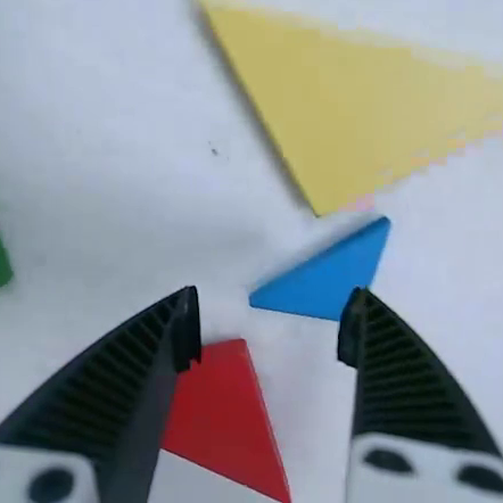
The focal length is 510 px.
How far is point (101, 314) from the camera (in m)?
0.167
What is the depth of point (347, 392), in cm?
17.4
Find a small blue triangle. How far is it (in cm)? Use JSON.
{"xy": [315, 289], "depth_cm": 15.5}
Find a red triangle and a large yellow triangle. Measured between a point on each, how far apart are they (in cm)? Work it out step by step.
Red triangle: at (219, 426), depth ≈ 17.2 cm
Large yellow triangle: at (359, 109), depth ≈ 13.5 cm
Gap in the image plane ≈ 10.4 cm
Depth gap = 17.2 − 13.5 = 3.7 cm
Distance = √(gap in the image plane² + depth gap²) = √(10.4² + 3.7²) = 11.0 cm
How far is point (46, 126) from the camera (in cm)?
14.6
